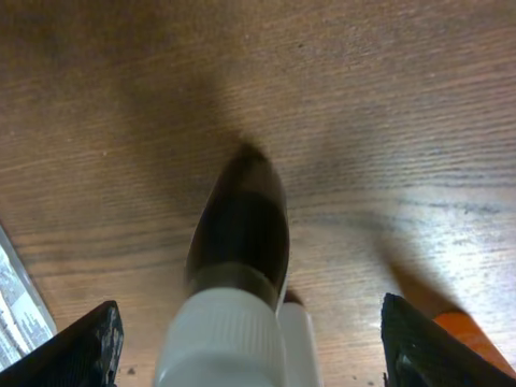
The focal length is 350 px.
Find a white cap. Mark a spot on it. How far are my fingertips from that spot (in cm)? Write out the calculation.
Where the fingertips would meet: pixel (236, 320), depth ~ 9.5 cm
White cap: pixel (223, 350), depth ~ 7.2 cm
Forward = object depth - fingertip depth = 7.2 - 9.5 = -2.3 cm
Right of the fingertips ~ -0.3 cm
Down from the fingertips ~ -0.2 cm
Total distance = sqrt(forward**2 + right**2 + down**2) = sqrt((-2.3)**2 + (-0.3)**2 + (-0.2)**2) = 2.3 cm
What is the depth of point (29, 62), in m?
0.163
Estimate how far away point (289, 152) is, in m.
0.168
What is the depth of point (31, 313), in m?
0.195
